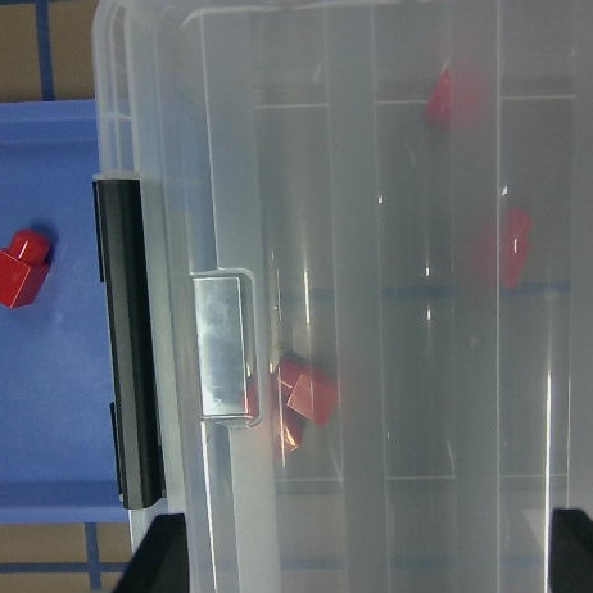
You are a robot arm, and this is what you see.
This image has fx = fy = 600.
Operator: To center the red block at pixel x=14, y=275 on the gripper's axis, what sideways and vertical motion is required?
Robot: Left: 250 millimetres; up: 50 millimetres
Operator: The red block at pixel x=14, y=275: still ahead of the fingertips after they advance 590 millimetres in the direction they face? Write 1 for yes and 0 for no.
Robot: 0
